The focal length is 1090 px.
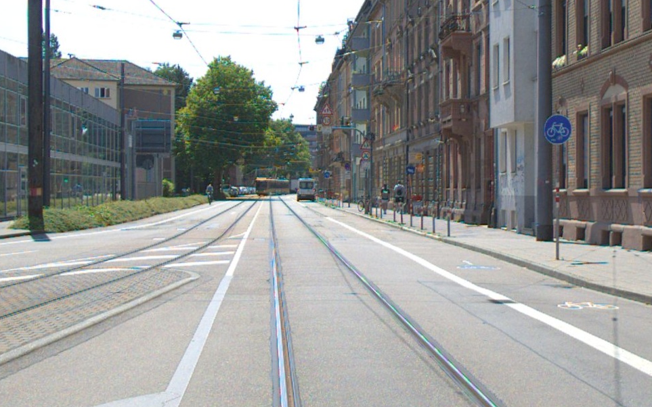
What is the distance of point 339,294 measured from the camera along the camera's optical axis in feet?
51.3

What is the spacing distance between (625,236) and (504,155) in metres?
14.1

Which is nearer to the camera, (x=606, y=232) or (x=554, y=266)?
(x=554, y=266)

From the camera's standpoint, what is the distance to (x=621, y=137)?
26.0 meters

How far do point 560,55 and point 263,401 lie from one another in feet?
82.9

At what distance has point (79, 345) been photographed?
10.6 m

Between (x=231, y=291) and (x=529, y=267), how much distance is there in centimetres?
806

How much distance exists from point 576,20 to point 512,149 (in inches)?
341

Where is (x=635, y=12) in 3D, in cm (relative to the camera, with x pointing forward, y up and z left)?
(2452, 413, -702)

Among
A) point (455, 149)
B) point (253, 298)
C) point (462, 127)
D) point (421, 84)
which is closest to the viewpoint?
point (253, 298)

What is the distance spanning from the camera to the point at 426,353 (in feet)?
33.0

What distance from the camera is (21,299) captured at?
14.9m

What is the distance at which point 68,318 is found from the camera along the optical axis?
42.0 ft

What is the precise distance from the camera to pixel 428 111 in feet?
186

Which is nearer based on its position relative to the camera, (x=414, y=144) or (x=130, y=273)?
(x=130, y=273)

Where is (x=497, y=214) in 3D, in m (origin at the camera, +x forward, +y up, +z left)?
(39.65, -0.38, -6.25)

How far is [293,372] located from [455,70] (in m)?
39.6

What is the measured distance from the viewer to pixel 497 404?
7.78 metres

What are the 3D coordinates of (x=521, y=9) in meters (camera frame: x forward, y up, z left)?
(34.12, 5.85, -6.17)

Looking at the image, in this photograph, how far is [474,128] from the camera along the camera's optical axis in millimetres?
44338

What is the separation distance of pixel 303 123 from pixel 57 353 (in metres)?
55.6

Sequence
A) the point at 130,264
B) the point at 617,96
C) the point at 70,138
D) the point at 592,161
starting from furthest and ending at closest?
1. the point at 70,138
2. the point at 592,161
3. the point at 617,96
4. the point at 130,264

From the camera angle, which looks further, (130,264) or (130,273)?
(130,264)
